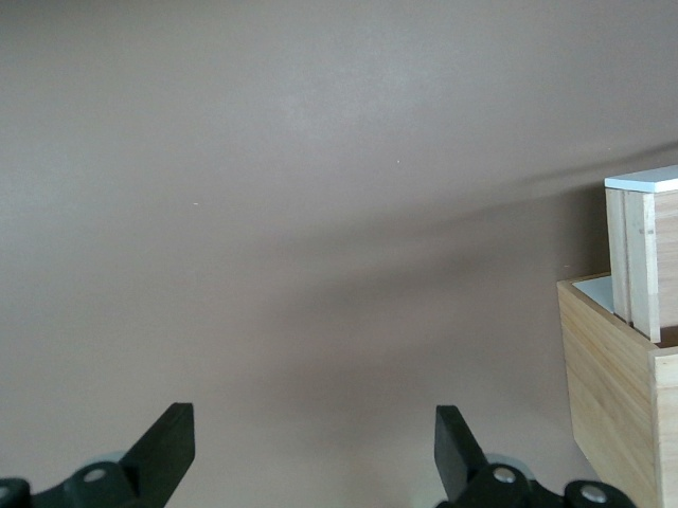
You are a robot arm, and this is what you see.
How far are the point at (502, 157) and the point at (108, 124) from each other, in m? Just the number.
0.512
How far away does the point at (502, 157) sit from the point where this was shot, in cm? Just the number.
51.3
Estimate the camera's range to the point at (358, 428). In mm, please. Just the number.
629
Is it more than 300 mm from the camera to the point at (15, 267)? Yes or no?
Yes.
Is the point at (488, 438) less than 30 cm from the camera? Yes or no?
No.
